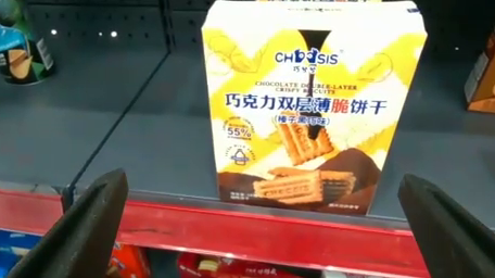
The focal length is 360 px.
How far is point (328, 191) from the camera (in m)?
0.249
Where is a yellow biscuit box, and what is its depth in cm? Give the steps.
Pixel: (313, 62)
Edges: (209, 107), (401, 108)
Apparent size = sqrt((401 - 209)^2 + (108 - 107)^2) = 192 px
Real size: about 10.9 cm
Distance = focal length * real size / apparent size = 360 * 10.9 / 192 = 20.4 cm
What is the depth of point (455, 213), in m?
0.099
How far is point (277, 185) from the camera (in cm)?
25.0
